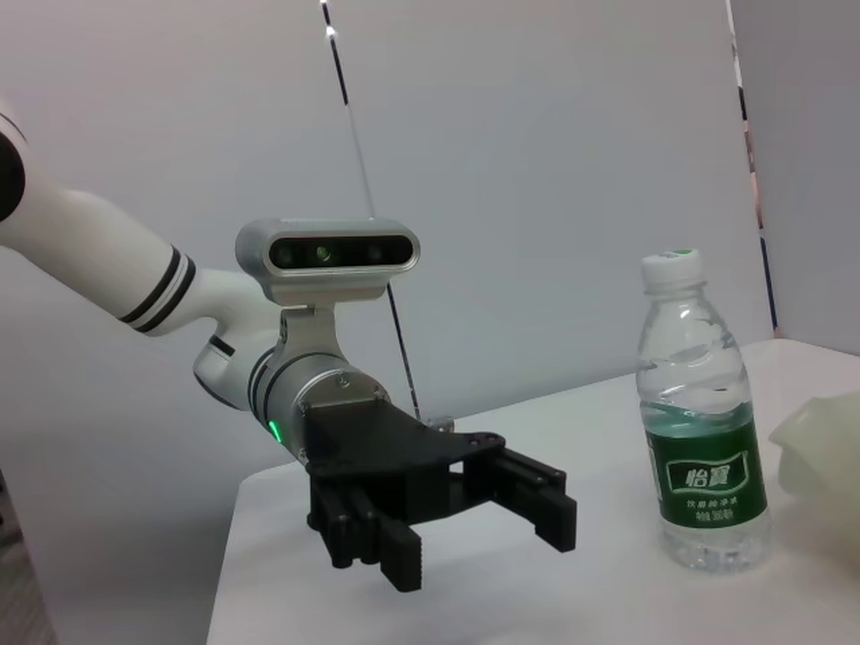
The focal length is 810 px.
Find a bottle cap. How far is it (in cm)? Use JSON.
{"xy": [673, 269], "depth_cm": 43.7}
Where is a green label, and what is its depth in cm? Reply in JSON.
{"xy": [708, 483], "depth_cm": 44.5}
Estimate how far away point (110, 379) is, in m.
0.802
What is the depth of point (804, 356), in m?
0.826
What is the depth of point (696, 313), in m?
0.448
